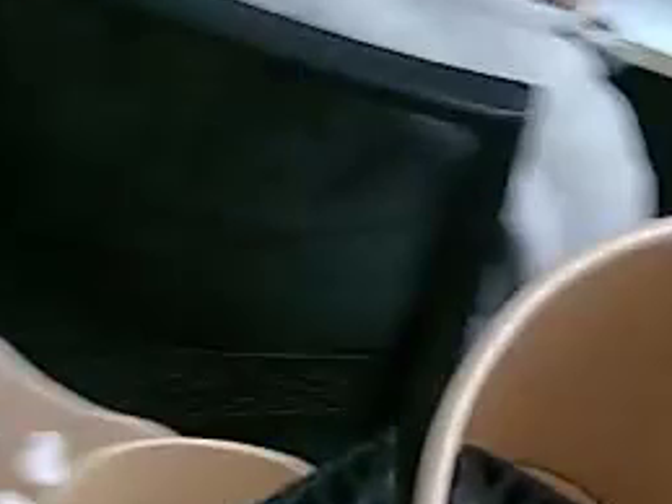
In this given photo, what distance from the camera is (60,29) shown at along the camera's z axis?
0.685 meters

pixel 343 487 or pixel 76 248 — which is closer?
pixel 343 487

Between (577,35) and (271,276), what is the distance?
24.1cm

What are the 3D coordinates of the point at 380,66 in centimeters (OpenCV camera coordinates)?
(2.3, -9.7, 61.8)

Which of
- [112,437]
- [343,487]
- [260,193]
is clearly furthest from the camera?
[260,193]

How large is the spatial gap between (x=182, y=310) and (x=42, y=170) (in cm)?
12.1

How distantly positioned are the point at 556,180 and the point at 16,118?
0.327 metres

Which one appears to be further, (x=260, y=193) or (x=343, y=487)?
(x=260, y=193)

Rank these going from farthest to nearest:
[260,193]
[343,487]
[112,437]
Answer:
[260,193] → [112,437] → [343,487]

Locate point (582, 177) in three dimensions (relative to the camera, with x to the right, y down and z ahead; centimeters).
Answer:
(15.2, -4.6, 71.6)

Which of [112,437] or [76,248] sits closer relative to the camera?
[112,437]

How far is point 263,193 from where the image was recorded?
2.293 feet

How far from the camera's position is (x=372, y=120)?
65.2cm

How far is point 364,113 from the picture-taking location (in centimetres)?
64.9

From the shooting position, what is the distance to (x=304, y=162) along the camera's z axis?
678 mm

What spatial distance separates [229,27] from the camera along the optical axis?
62.6 cm

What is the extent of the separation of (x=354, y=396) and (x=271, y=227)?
0.148 metres

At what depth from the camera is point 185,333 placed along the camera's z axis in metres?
0.790

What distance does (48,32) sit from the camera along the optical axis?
0.691 meters

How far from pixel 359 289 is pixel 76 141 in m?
0.189

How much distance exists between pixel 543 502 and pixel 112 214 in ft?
2.160

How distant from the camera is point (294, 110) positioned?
2.158 feet

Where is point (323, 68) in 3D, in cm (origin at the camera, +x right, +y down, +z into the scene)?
(-0.6, -9.5, 61.9)
